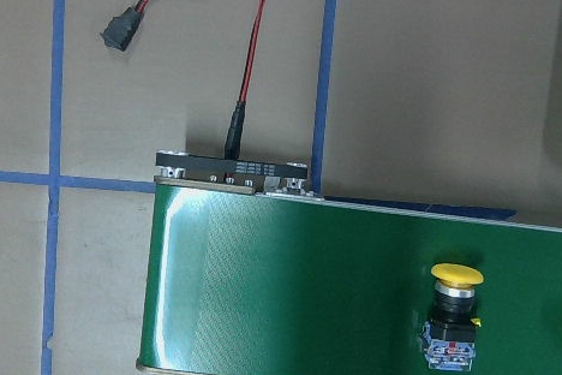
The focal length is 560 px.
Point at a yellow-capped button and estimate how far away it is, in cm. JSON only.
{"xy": [454, 275], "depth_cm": 42.9}
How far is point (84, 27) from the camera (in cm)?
49.7
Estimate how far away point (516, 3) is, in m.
0.495
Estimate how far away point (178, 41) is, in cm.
49.8
